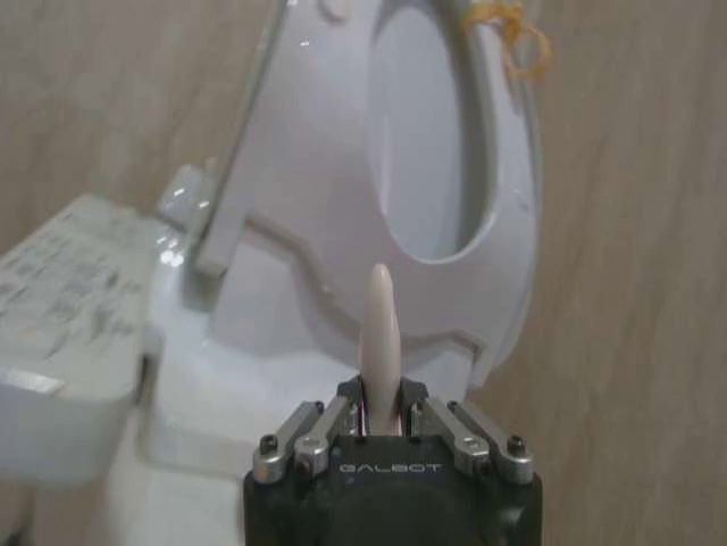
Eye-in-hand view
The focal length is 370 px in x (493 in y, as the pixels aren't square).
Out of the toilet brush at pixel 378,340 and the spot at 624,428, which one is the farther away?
the spot at 624,428

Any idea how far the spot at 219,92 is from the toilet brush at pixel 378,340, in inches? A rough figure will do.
about 22 inches

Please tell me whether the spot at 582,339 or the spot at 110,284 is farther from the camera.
the spot at 582,339

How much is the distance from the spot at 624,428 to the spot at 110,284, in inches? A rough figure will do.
about 28 inches

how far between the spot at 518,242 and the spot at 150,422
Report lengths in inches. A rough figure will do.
about 16 inches

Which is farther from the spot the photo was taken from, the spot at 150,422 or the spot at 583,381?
the spot at 583,381

